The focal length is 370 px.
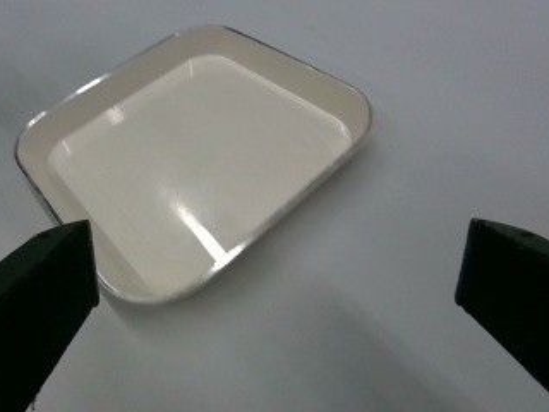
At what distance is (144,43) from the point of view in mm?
269

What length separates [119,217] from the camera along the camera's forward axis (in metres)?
0.176

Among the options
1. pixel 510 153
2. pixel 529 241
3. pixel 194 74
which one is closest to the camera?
pixel 529 241

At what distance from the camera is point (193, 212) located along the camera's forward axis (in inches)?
6.87

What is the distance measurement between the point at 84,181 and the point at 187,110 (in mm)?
71

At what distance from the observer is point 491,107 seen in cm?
20.4

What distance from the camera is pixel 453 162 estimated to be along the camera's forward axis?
0.609 feet

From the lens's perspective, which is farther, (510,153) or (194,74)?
(194,74)

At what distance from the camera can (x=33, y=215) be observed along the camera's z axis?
18.3 centimetres

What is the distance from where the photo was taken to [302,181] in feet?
0.590

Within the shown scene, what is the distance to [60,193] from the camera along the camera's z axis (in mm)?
187

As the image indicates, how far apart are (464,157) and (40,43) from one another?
12.44 inches

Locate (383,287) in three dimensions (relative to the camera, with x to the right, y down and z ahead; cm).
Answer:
(4.2, 3.2, 15.1)

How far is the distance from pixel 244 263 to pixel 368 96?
12.1 cm

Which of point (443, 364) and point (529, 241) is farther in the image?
point (443, 364)

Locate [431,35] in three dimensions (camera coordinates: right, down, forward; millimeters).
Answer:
(99, -108, 245)

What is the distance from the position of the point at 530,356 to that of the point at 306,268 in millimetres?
89

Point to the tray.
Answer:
(196, 155)
